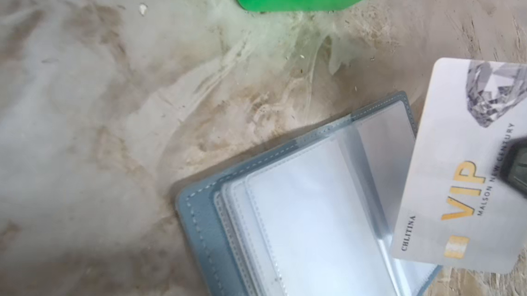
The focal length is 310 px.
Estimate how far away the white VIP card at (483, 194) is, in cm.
12.6
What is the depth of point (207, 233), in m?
0.110
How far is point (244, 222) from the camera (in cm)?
11.7
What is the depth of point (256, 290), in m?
0.115
